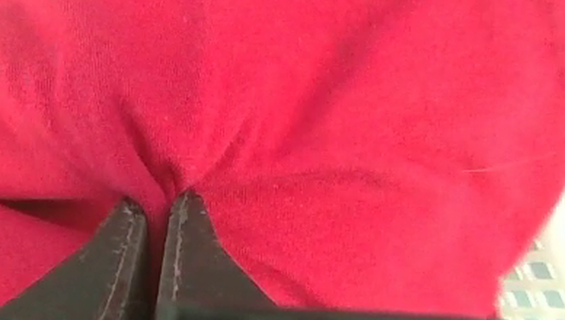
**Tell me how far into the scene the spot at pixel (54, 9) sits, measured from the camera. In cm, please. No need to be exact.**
14

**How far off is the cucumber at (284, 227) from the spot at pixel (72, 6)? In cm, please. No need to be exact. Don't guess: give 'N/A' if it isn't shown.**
N/A

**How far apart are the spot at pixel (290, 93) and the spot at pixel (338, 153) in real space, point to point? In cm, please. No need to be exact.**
2

